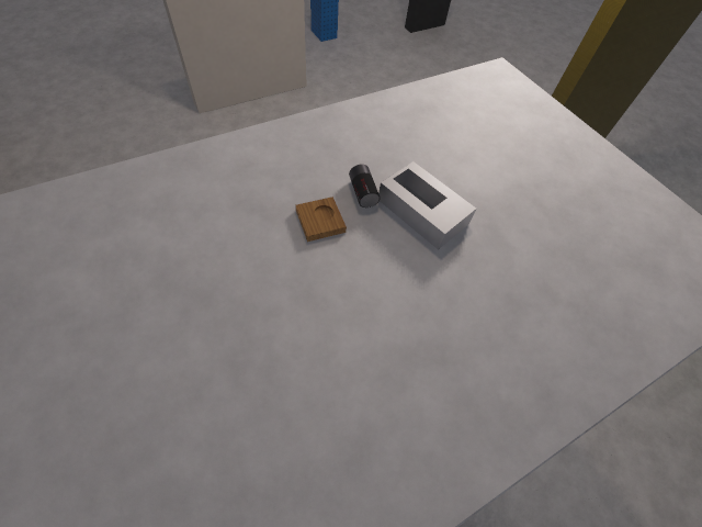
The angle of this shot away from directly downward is 33 degrees.
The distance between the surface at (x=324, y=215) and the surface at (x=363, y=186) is 3 inches.
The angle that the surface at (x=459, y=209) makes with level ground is 0 degrees.
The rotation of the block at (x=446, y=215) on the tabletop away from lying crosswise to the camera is 47 degrees.
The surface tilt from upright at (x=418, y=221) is 1 degree.
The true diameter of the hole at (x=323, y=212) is 1 inch.
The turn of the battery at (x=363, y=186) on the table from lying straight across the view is 76 degrees.
